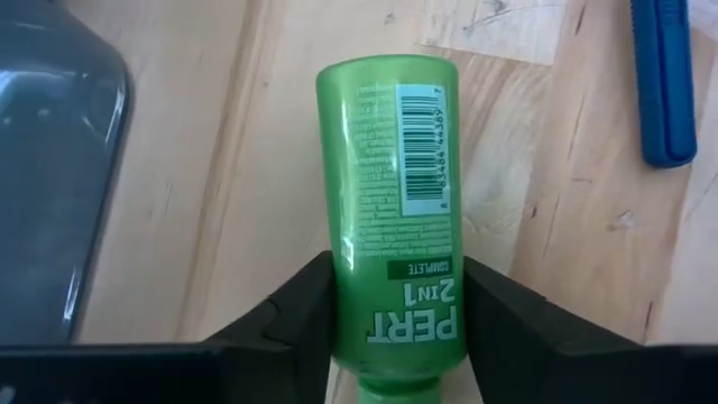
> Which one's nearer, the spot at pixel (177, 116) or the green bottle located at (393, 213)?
The green bottle located at (393, 213)
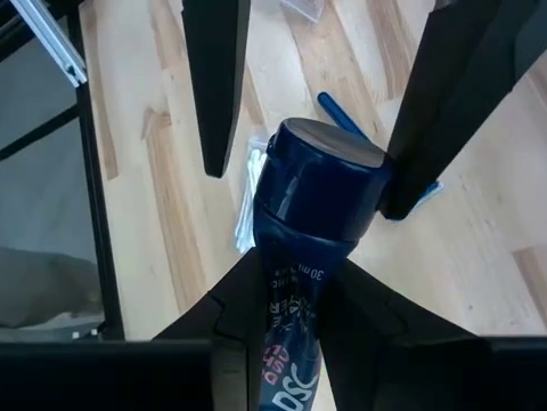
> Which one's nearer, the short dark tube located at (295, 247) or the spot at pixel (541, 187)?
The short dark tube located at (295, 247)
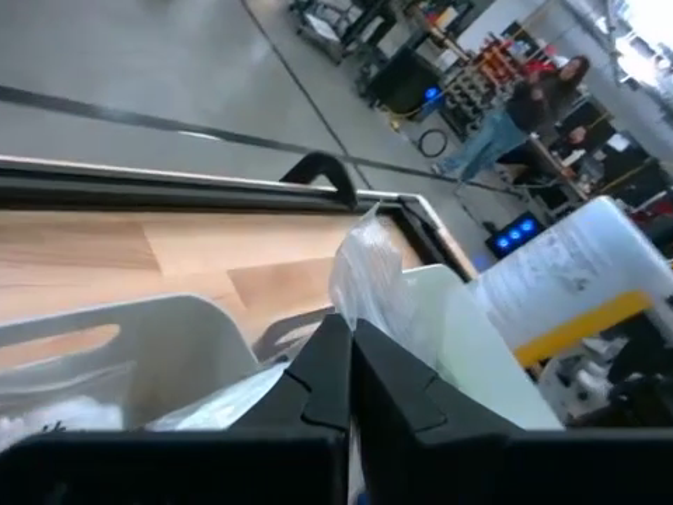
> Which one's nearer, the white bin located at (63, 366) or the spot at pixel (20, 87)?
The white bin located at (63, 366)
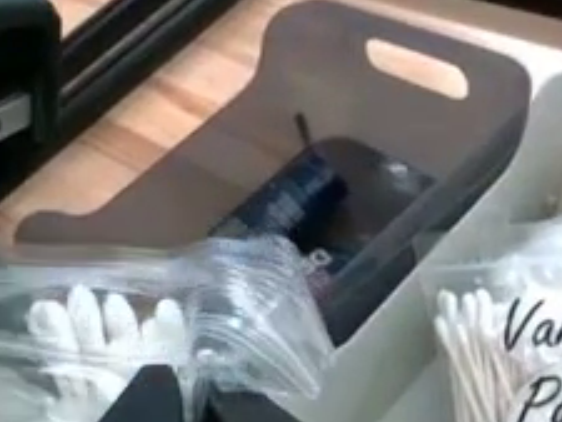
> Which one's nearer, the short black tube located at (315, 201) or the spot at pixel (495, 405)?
The spot at pixel (495, 405)
